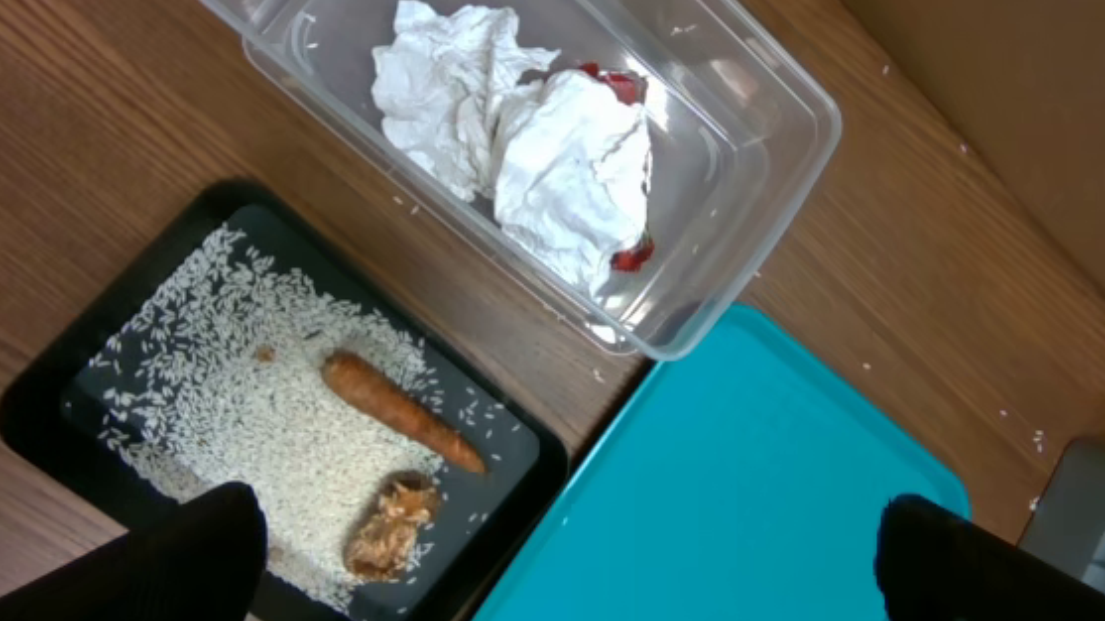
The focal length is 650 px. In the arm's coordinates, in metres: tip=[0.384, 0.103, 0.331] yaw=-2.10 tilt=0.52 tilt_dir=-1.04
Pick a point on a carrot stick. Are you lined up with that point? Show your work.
Carrot stick: pixel (358, 381)
Where the gripper would land: (431, 339)
Gap right in the picture ≈ -0.043 m
Gap up in the picture ≈ -0.023 m
Picture right, in the arm's axes = (cos(yaw), sin(yaw)) = (cos(-2.10), sin(-2.10)) = (-0.505, -0.863)
Picture up, in the arm's axes = (-sin(yaw), cos(yaw)) = (0.863, -0.505)
Move = gap right × picture right + gap up × picture up = -0.043 × (-0.505, -0.863) + (-0.023) × (0.863, -0.505) = (0.002, 0.049) m
Goal = tip + move = (0.384, 0.103) + (0.002, 0.049) = (0.386, 0.152) m
Distance to move = √(0.002² + 0.049²) = 0.049 m
Lined up (within 0.02 m)? 0.049 ≥ 0.02, so no
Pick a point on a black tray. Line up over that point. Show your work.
Black tray: pixel (48, 407)
Where the gripper would land: (431, 339)
Gap right in the picture ≈ -0.213 m
Gap up in the picture ≈ -0.036 m
Picture right, in the arm's axes = (cos(yaw), sin(yaw)) = (cos(-2.10), sin(-2.10)) = (-0.505, -0.863)
Picture up, in the arm's axes = (-sin(yaw), cos(yaw)) = (0.863, -0.505)
Move = gap right × picture right + gap up × picture up = -0.213 × (-0.505, -0.863) + (-0.036) × (0.863, -0.505) = (0.076, 0.202) m
Goal = tip + move = (0.384, 0.103) + (0.076, 0.202) = (0.460, 0.305) m
Distance to move = √(0.076² + 0.202²) = 0.216 m
Lined up already (within 0.02 m)? 0.216 ≥ 0.02, so no
